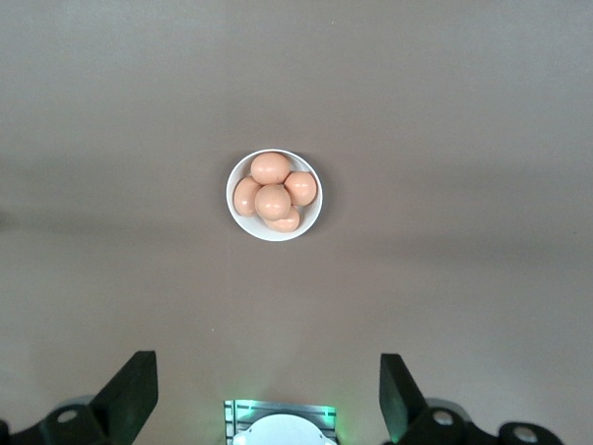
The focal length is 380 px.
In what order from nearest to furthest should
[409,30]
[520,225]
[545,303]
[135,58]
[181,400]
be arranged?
[409,30] → [135,58] → [520,225] → [545,303] → [181,400]

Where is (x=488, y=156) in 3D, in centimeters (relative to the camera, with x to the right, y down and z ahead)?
(24.6, -8.5, 48.6)

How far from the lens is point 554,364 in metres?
0.60

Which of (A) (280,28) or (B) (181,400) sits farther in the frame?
(B) (181,400)

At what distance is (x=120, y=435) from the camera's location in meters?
0.12

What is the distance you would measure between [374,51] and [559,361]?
55.2 centimetres

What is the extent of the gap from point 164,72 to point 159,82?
1.4cm

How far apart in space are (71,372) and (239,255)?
1.302 ft

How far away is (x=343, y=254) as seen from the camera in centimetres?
54.9

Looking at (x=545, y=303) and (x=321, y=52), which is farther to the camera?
(x=545, y=303)

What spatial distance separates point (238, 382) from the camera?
2.139 ft

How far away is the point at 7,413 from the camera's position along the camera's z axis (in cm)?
71.4

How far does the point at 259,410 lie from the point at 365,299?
29.4 centimetres

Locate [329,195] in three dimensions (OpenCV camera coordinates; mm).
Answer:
(45, -37, 517)

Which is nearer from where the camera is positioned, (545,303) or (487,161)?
(487,161)

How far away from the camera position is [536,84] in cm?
45.1

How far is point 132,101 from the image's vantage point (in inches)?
19.17

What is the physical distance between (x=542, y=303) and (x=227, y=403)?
539 mm

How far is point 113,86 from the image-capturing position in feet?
1.58

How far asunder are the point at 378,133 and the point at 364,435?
536mm

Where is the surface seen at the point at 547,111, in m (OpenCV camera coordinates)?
(0.307, -0.136, 0.462)

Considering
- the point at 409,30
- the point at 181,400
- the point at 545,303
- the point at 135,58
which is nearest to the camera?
the point at 409,30

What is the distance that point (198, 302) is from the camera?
59.6 centimetres
